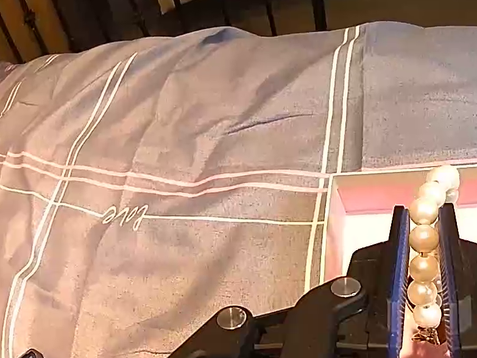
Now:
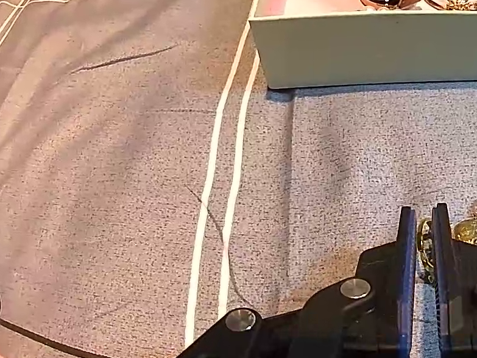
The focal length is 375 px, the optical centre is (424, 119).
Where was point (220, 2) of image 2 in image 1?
[270, 285]
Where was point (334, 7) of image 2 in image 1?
hidden
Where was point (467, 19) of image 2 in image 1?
out of view
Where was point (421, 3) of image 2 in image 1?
out of view
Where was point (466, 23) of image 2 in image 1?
out of view
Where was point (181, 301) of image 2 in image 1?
out of view
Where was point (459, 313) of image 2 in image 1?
on the gripper
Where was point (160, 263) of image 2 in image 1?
out of view
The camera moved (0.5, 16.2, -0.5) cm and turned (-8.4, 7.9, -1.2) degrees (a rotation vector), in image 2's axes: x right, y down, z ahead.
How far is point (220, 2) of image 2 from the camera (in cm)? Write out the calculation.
In image 1: (270, 285)
Lens distortion: too large to triangulate
Depth ≈ 22.8 cm
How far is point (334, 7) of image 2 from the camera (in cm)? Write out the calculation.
In image 1: hidden, so can't triangulate
Depth ≈ 23.6 cm
